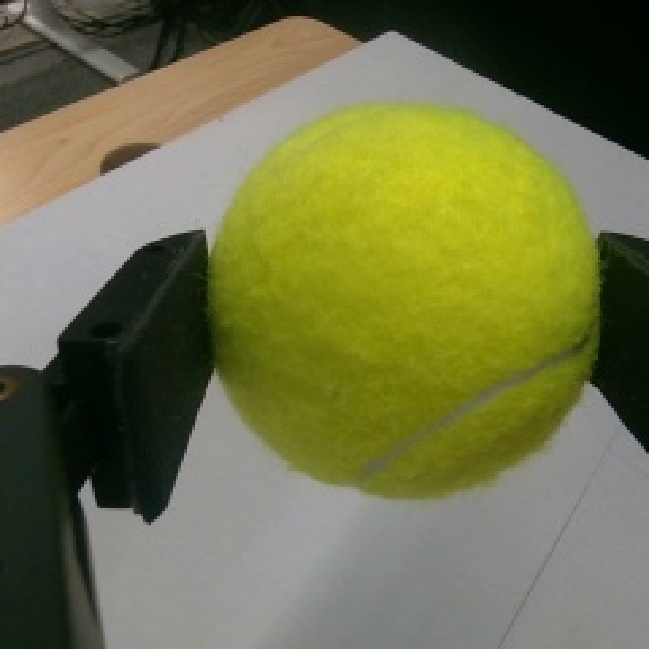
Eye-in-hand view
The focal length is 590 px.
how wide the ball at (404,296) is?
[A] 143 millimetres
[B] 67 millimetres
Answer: [B] 67 millimetres
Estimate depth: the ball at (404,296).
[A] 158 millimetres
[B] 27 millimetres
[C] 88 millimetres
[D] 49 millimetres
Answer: [C] 88 millimetres
